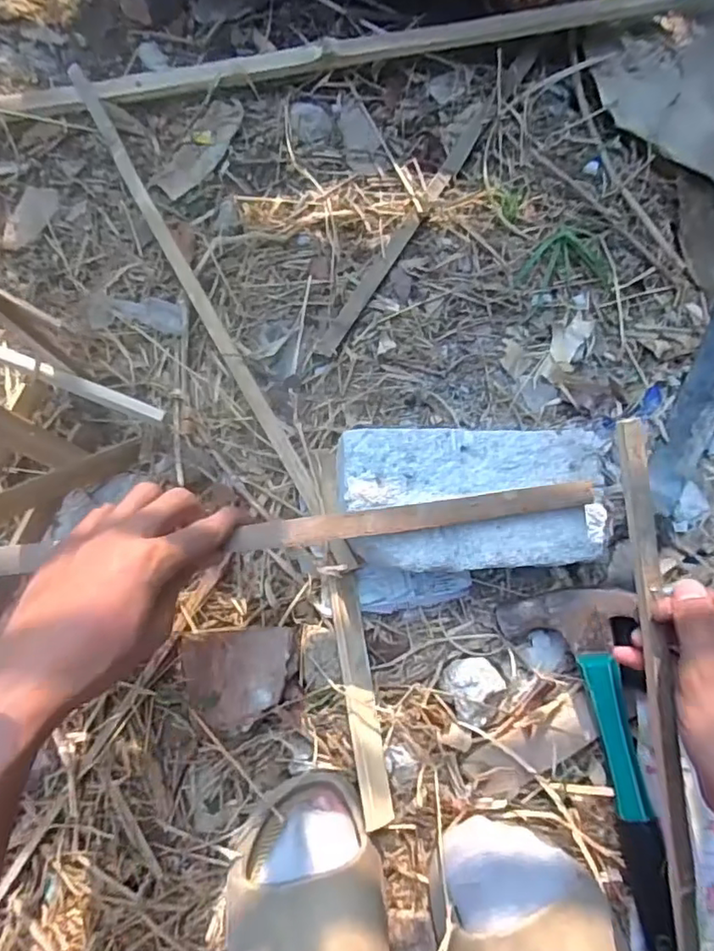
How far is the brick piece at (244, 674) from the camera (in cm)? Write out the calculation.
Edge pixels: (180, 651), (294, 651)
True size ≈ 8.4 cm
Apparent size = 294 - 180 = 114 px
Focal length ≈ 580 px
Distance from the camera = focal length · true size / apparent size = 580 · 8.4 / 114 = 42.7 cm
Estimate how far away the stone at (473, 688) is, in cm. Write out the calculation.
Edge pixels: (477, 656), (477, 727)
True size ≈ 5.3 cm
Apparent size = 727 - 656 = 71 px
Distance from the camera = focal length · true size / apparent size = 580 · 5.3 / 71 = 43.3 cm
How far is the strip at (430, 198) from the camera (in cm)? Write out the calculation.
Edge pixels: (533, 44), (321, 356)
True size ≈ 33.5 cm
Apparent size = √((533 - 321)² + (356 - 44)²) = 377 px
Distance from the camera = focal length · true size / apparent size = 580 · 33.5 / 377 = 51.5 cm
